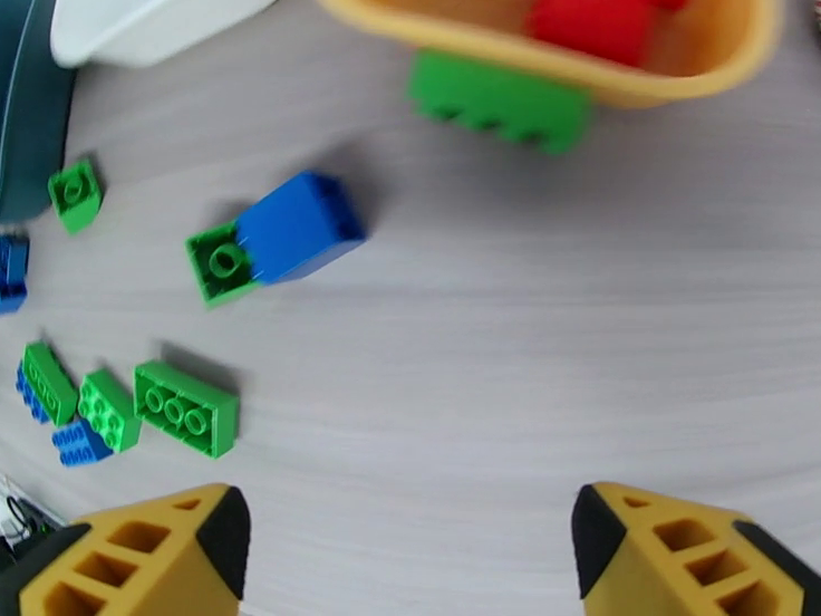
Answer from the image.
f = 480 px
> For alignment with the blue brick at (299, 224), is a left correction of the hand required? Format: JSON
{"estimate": true}
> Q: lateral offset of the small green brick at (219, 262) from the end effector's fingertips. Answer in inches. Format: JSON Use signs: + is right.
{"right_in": -3.7}
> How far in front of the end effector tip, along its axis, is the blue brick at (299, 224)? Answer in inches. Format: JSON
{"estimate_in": 4.2}
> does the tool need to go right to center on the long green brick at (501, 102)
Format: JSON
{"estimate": true}
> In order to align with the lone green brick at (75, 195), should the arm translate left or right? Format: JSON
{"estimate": "left"}
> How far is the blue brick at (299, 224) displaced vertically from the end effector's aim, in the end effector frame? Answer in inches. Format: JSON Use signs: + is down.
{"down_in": -1.0}
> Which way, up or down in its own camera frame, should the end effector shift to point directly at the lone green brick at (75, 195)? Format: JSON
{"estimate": "up"}
